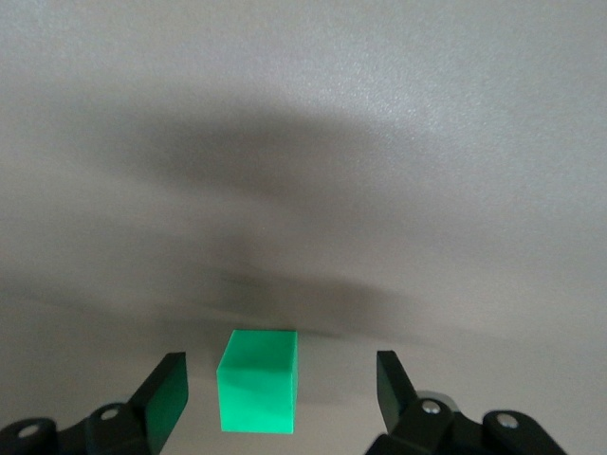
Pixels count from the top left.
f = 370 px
Lateral offset, tool tip to the green cube at (x=257, y=380) (centimeters)? Roughly is fine.
Answer: Left: 1 cm.
Range to the green cube at (x=257, y=380)?
Options: 37 cm | 25 cm | 17 cm | 11 cm
Answer: 17 cm
wrist view, how much up or down to line the jaws with the green cube at (x=257, y=380) (centimeters)? Roughly is fine.
Answer: Down: 1 cm.
